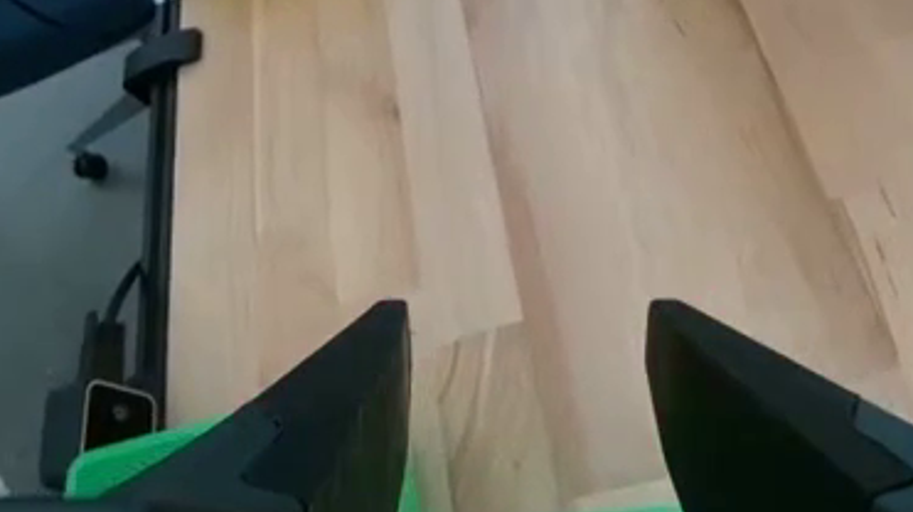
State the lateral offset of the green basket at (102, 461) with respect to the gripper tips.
left: 6.5 inches

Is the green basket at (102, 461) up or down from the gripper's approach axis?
down

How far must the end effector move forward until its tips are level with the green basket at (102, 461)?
approx. 7.1 inches

